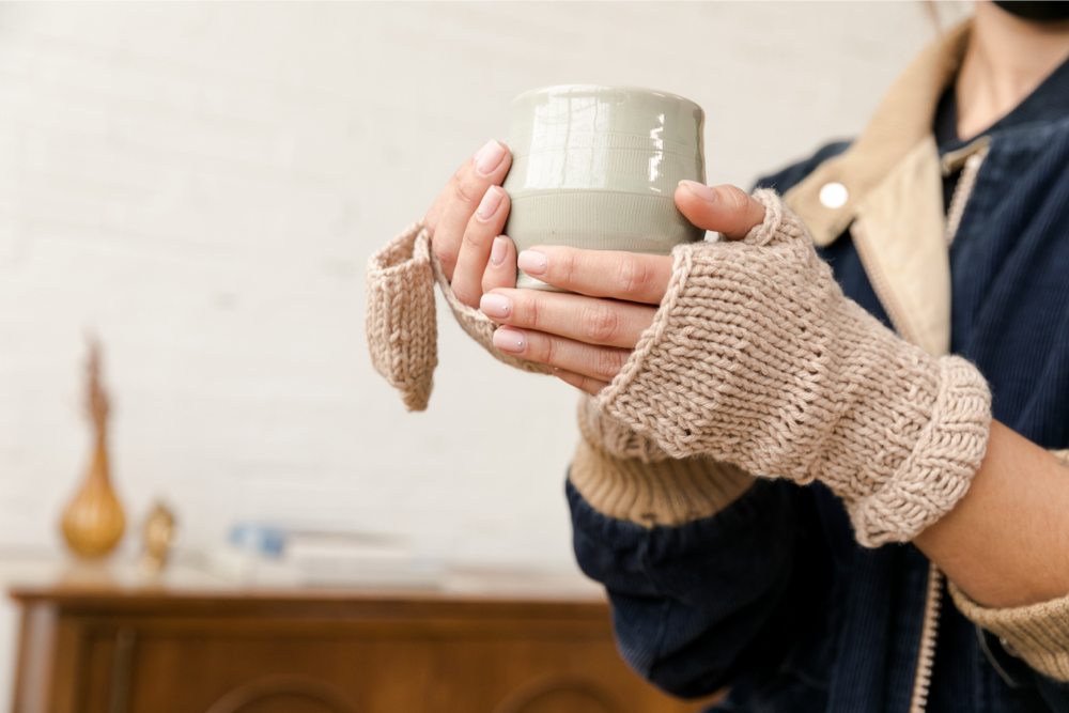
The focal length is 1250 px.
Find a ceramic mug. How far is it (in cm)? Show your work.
Location: (602, 170)
Endpoints: (506, 189), (702, 146)
Size in pixels = √((702 − 506)² + (189 − 146)²) = 201 px
Real size ≈ 8.3 cm
Depth = focal length × real size / size in pixels = 1250 × 8.3 / 201 = 51.6 cm
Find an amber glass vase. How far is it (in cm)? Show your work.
Location: (97, 491)
Endpoints: (93, 557), (97, 345)
Size in pixels = √((97 − 93)² + (557 − 345)²) = 212 px
Real size ≈ 21.8 cm
Depth = focal length × real size / size in pixels = 1250 × 21.8 / 212 = 128.5 cm
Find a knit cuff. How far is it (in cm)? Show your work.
Location: (931, 461)
Endpoints: (876, 546), (982, 377)
Size in pixels = √((982 − 876)² + (546 − 377)²) = 199 px
Real size ≈ 8.7 cm
Depth = focal length × real size / size in pixels = 1250 × 8.7 / 199 = 54.6 cm
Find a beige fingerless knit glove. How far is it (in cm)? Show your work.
Location: (803, 384)
Endpoints: (662, 307), (973, 474)
Size in pixels = √((973 − 662)² + (474 − 307)²) = 353 px
Real size ≈ 15.1 cm
Depth = focal length × real size / size in pixels = 1250 × 15.1 / 353 = 53.5 cm
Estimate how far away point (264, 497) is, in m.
1.502
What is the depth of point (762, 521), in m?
0.703
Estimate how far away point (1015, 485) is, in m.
0.554
